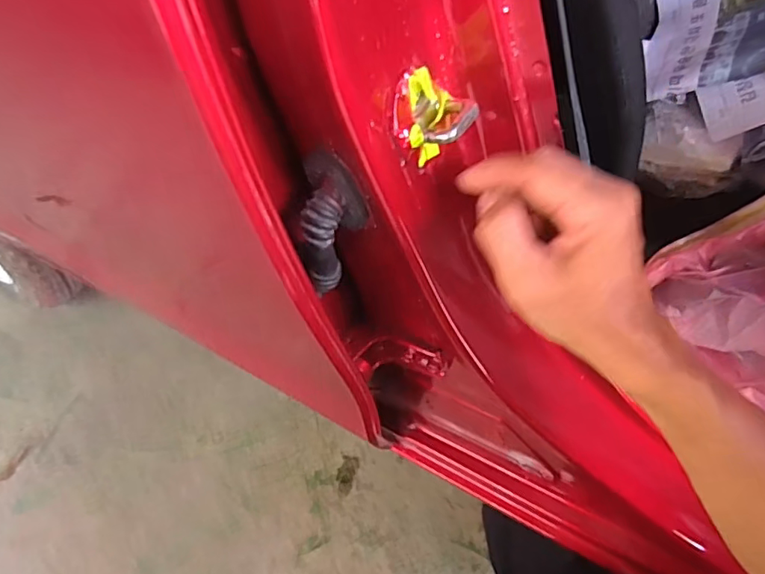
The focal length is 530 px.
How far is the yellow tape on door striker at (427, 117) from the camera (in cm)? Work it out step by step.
Edges: (419, 68), (422, 168)
True span ~ 5.8 cm
Span in pixels = sqrt((422 - 419)**2 + (168 - 68)**2) = 100 px
Distance = focal length * true span / span in pixels = 530 * 5.8 / 100 = 30.7 cm
